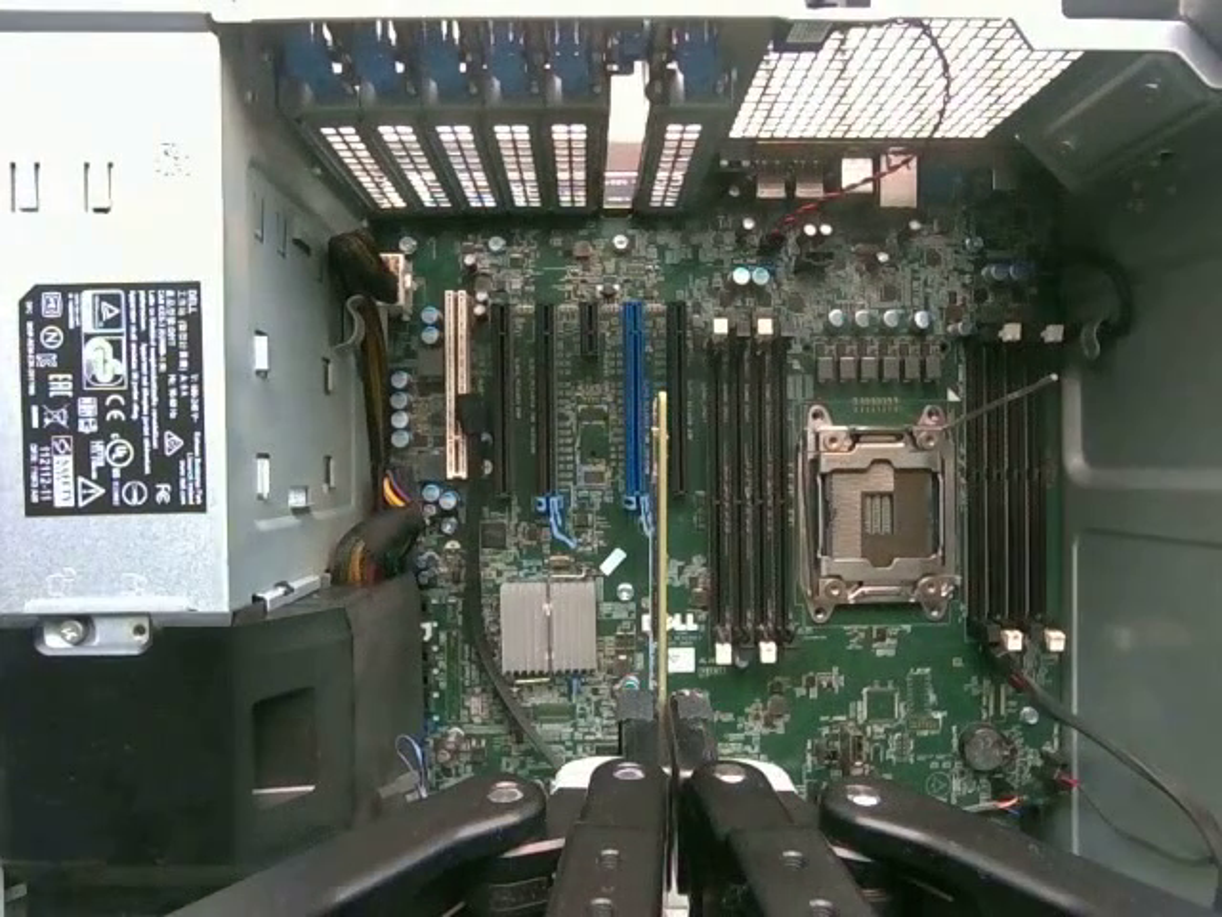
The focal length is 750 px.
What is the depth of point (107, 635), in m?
0.208
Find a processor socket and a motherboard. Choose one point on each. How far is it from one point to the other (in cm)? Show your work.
Processor socket: at (875, 516), depth ≈ 35.6 cm
Motherboard: at (760, 444), depth ≈ 35.3 cm
Gap in the image plane ≈ 6.5 cm
Depth gap = 35.6 − 35.3 = 0.3 cm
Total distance = √(gap in the image plane² + depth gap²) = √(6.5² + 0.3²) = 6.5 cm
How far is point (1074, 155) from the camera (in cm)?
29.7
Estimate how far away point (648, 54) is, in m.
0.240
